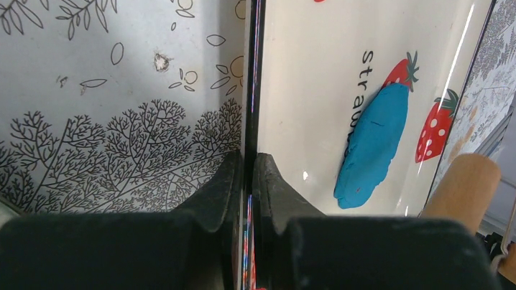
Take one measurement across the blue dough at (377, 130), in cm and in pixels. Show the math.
True span ≈ 10.3 cm
Edge pixels: (352, 207), (393, 84)
Span in pixels = √((393 − 352)² + (207 − 84)²) = 130 px
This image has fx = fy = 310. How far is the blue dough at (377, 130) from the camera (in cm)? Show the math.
Distance from the camera = focal length × true span / span in pixels = 310 × 10.3 / 130 = 24.6 cm
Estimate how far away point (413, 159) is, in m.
0.318
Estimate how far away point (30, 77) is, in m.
0.090
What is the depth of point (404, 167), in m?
0.308
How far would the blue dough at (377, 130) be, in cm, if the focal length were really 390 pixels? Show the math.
Distance from the camera = focal length × true span / span in pixels = 390 × 10.3 / 130 = 30.9 cm
